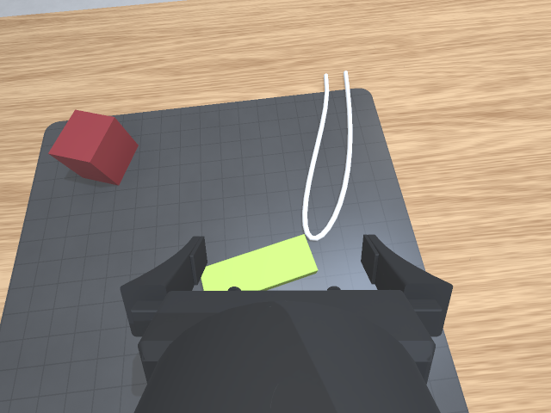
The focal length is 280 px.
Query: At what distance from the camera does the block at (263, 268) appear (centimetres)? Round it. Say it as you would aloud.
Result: twenty-seven centimetres
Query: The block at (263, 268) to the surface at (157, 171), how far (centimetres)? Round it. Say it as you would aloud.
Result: eighteen centimetres
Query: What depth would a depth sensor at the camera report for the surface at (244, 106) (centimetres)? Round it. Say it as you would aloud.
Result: thirty-seven centimetres
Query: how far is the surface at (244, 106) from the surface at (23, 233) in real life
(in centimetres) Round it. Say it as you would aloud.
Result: twenty-nine centimetres
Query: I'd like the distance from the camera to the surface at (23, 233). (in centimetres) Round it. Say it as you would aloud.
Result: thirty-one centimetres
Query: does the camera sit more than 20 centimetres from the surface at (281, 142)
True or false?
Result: true
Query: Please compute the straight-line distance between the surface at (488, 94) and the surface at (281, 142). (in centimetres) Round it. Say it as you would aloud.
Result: twenty-eight centimetres
